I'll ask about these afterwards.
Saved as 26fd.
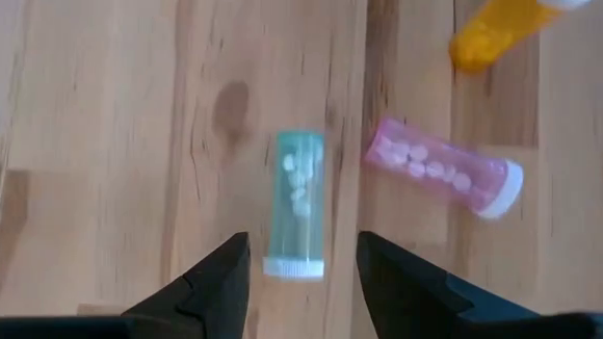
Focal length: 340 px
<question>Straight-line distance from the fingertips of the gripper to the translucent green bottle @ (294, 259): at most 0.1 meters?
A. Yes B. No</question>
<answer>A</answer>
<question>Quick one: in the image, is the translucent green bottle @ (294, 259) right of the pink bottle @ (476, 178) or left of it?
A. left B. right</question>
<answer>A</answer>
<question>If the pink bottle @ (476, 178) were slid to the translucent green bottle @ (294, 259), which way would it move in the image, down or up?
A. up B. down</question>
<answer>B</answer>
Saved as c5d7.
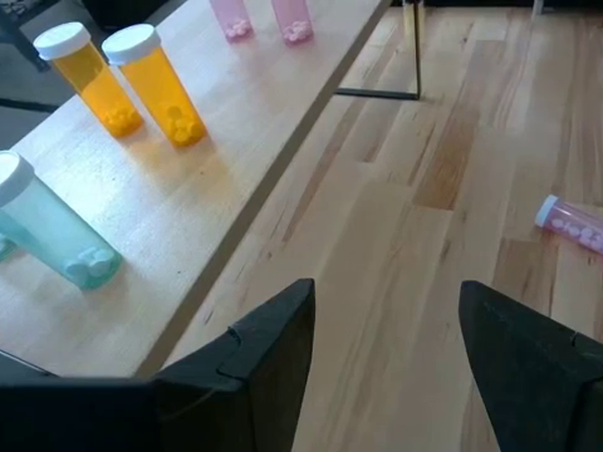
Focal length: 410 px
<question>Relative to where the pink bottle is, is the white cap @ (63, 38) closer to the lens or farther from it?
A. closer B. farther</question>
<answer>A</answer>
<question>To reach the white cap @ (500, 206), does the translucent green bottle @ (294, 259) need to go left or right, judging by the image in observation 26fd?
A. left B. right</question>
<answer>B</answer>
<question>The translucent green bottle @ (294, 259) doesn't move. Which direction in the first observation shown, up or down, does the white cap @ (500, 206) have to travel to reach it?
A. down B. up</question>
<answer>A</answer>
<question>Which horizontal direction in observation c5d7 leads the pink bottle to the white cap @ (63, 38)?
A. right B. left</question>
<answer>B</answer>
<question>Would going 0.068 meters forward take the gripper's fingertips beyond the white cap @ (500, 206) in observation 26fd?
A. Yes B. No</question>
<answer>A</answer>
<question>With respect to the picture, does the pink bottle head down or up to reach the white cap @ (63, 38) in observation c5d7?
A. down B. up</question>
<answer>B</answer>
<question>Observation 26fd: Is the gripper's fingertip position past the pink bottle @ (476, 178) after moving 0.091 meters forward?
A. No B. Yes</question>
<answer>B</answer>
